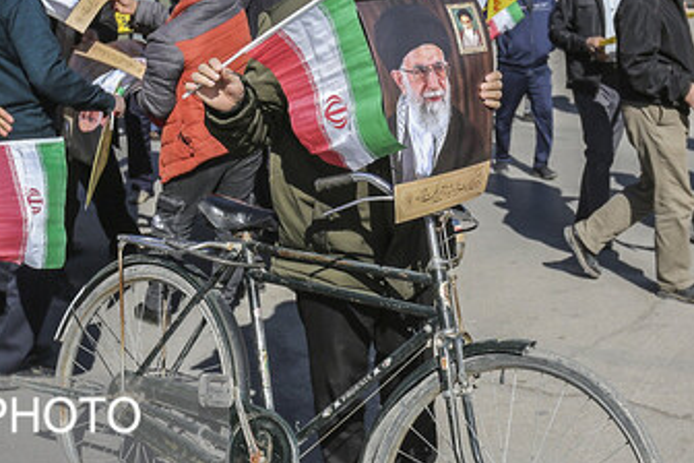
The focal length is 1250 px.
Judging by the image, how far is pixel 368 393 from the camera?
361 centimetres

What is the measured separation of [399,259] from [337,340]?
31 centimetres

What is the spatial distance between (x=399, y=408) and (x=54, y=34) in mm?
3197

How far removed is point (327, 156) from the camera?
3.41 m

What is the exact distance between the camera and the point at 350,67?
3.28 meters

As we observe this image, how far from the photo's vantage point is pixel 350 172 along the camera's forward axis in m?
3.68

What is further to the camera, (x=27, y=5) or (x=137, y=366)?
(x=27, y=5)

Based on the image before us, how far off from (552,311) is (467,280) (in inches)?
30.9

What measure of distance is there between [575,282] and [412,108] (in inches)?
161

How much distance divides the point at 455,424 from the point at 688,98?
374cm

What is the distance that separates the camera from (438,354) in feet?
10.9

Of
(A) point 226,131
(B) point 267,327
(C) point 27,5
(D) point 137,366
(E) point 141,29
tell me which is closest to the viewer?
(A) point 226,131

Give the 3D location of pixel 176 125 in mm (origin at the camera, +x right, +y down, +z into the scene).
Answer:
(-809, -508, 5977)

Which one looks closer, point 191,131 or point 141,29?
point 191,131

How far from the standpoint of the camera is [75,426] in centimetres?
432

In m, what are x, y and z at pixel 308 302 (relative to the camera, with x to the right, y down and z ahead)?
(-0.12, 0.22, 3.85)

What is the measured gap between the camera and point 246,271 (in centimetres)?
382

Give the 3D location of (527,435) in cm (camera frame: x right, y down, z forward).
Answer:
(67, 75, 459)

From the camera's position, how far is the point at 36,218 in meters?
4.96

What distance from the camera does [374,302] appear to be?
140 inches

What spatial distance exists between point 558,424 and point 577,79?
4576 millimetres

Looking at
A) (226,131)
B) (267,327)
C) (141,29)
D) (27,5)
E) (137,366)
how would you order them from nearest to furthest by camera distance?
1. (226,131)
2. (137,366)
3. (27,5)
4. (267,327)
5. (141,29)
